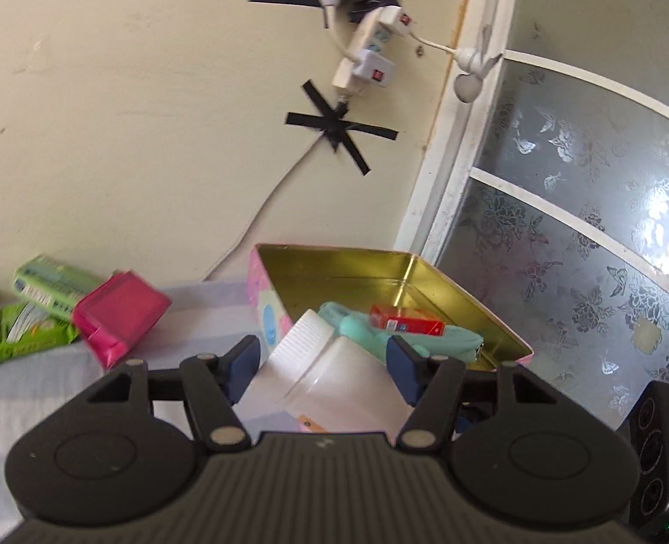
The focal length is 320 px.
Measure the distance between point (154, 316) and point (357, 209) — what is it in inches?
15.99

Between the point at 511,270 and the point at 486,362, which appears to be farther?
the point at 511,270

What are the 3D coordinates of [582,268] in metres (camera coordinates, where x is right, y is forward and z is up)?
(0.445, 0.454, 0.004)

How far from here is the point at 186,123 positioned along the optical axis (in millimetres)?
330

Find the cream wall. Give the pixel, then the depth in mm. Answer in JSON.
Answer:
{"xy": [135, 140], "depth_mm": 300}

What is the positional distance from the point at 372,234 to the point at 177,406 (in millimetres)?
501

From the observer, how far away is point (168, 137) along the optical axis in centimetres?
32.5

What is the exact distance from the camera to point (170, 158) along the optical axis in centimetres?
34.0

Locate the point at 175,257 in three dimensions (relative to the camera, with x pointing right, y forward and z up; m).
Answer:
(-0.219, 0.411, 0.020)

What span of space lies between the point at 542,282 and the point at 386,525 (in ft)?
2.015

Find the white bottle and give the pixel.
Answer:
(331,370)

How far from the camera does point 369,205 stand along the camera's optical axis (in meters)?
0.604

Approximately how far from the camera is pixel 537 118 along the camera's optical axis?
47.8cm

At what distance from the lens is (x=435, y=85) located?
549 millimetres

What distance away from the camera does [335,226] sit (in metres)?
0.572

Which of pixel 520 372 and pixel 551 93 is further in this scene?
pixel 551 93

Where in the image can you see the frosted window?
(569, 248)

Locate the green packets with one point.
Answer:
[31,317]

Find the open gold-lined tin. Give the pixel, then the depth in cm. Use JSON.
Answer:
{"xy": [374, 270], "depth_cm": 57.3}

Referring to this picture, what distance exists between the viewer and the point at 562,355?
49.0 centimetres

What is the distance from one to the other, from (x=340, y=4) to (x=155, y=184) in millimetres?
359

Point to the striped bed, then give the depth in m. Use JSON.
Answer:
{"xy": [192, 309], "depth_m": 0.383}
